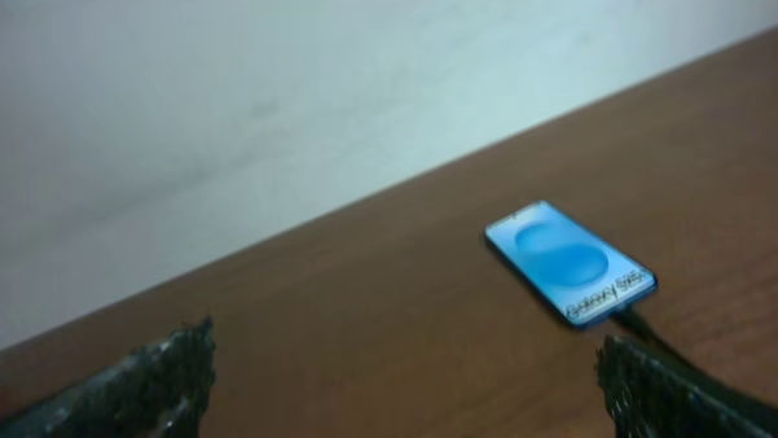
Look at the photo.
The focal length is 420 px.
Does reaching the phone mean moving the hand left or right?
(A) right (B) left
(A) right

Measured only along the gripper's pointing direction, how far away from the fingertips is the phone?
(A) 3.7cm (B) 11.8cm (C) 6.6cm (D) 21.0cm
(D) 21.0cm

